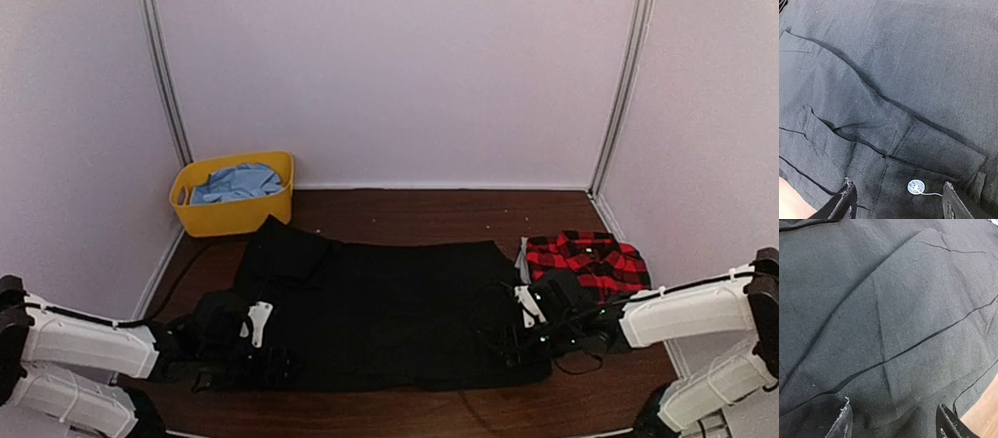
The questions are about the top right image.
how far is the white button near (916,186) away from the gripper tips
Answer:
Around 1.2 cm.
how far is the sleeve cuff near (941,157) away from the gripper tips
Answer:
Around 3.5 cm.
